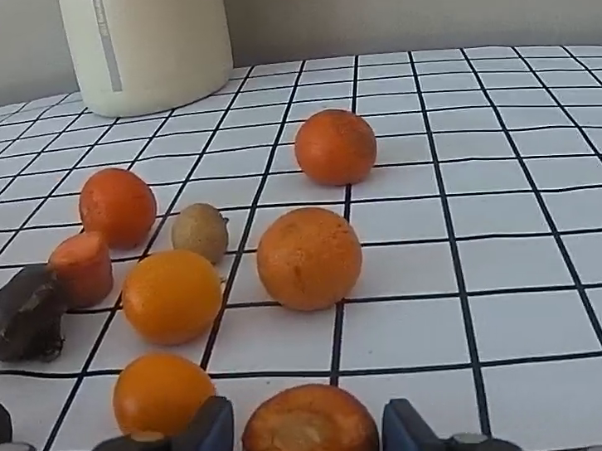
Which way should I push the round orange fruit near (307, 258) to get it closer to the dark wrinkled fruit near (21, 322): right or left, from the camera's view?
left
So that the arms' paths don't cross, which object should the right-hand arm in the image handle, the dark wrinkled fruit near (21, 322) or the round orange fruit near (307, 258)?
the round orange fruit
